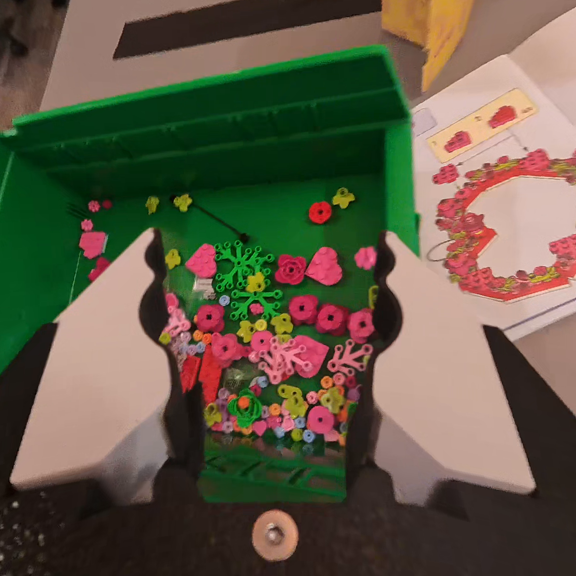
Relative to the camera, point 503,265 sits at a depth of 9.4 inches.
The direct distance between point 86,54 and point 193,123 works out to 10.9 inches.
From the camera, point 353,452 is more distant than point 110,395 by 5.8 inches.
The depth at point 193,123 is 9.3 inches.
Between point 503,265 and point 353,452, the distance is 5.6 inches.
Seen from the camera, point 86,54 lies at a depth of 15.7 inches.
The distance of point 110,395 from point 230,41 is about 14.7 inches.
